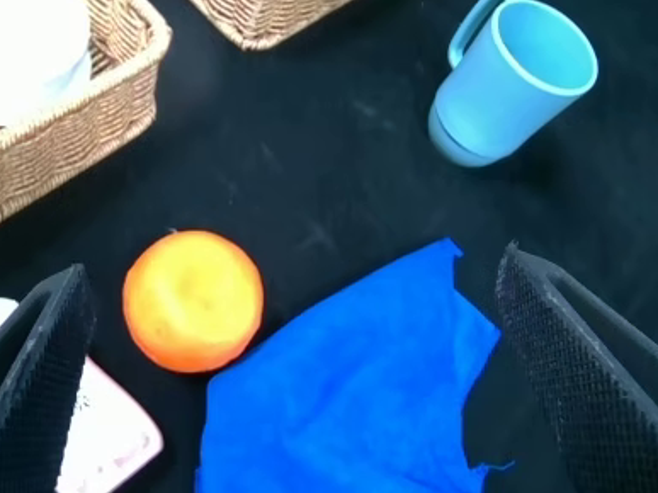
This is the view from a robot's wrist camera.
The real-world width of the orange fruit is close to 2.8 in.
